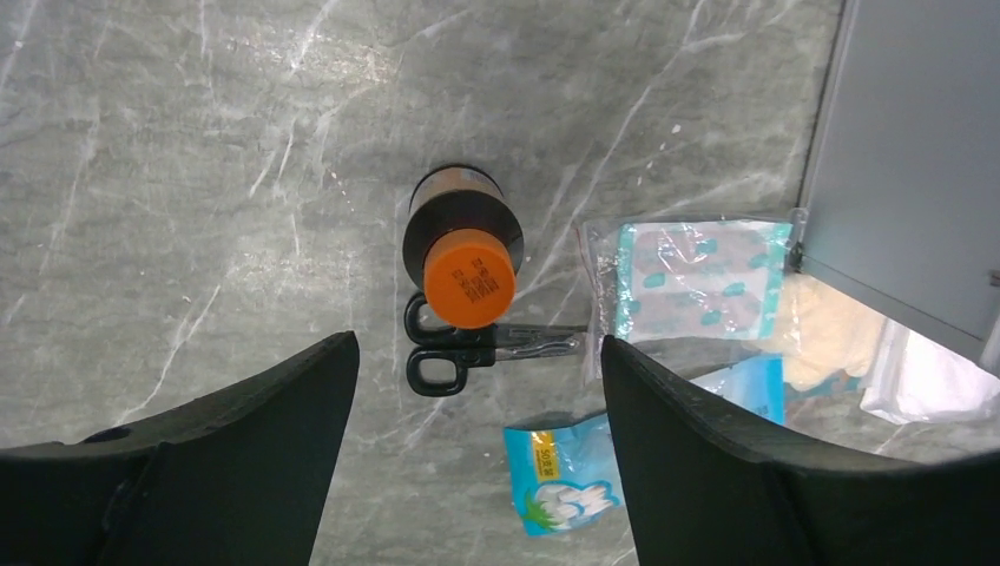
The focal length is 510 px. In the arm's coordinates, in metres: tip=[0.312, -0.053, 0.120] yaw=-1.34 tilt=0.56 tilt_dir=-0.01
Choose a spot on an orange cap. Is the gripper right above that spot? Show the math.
Orange cap: at (469, 283)
Going straight down, the gripper lands at: (473, 327)
Offset right in the image ≈ -0.001 m
Offset up in the image ≈ 0.015 m
Image right, in the arm's axes = (cos(yaw), sin(yaw)) = (cos(-1.34), sin(-1.34)) = (0.229, -0.973)
Image up, in the arm's axes = (-sin(yaw), cos(yaw)) = (0.973, 0.229)
Move = offset right * image right + offset up * image up = -0.001 * (0.229, -0.973) + 0.015 * (0.973, 0.229) = (0.014, 0.004) m
New position = tip + move = (0.312, -0.053) + (0.014, 0.004) = (0.326, -0.049) m
Distance to move = sqrt(0.014^2 + 0.004^2) = 0.015 m
Lined up (within 0.02 m)? 0.015 < 0.02, so yes
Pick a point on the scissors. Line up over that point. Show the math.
Scissors: at (473, 348)
Going straight down, the gripper lands at: (473, 327)
Offset right in the image ≈ 0.008 m
Offset up in the image ≈ -0.056 m
Image right, in the arm's axes = (cos(yaw), sin(yaw)) = (cos(-1.34), sin(-1.34)) = (0.229, -0.973)
Image up, in the arm's axes = (-sin(yaw), cos(yaw)) = (0.973, 0.229)
Move = offset right * image right + offset up * image up = 0.008 * (0.229, -0.973) + (-0.056) * (0.973, 0.229) = (-0.053, -0.021) m
New position = tip + move = (0.312, -0.053) + (-0.053, -0.021) = (0.259, -0.074) m
Distance to move = sqrt((-0.053)^2 + (-0.021)^2) = 0.057 m
Lined up before the move (within 0.02 m)? 0.057 >= 0.02, so no
